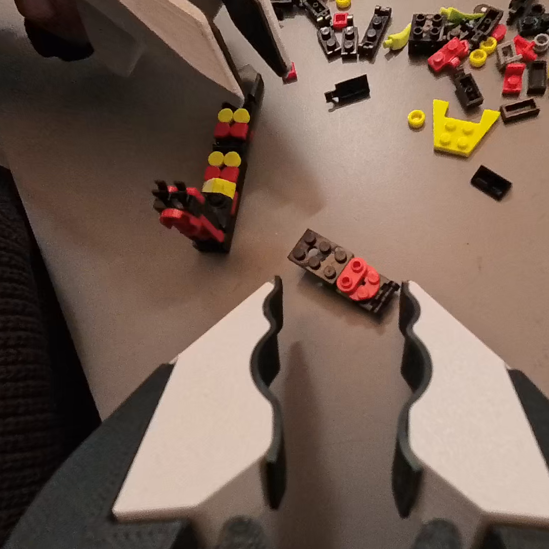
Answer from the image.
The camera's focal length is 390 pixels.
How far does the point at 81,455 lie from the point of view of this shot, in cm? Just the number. 7.5
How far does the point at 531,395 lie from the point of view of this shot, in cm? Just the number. 7.3
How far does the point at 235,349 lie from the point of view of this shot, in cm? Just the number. 9.8
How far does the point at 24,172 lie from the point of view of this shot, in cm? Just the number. 25.2
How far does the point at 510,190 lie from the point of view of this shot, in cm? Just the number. 16.2
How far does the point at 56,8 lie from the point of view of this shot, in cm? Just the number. 20.6
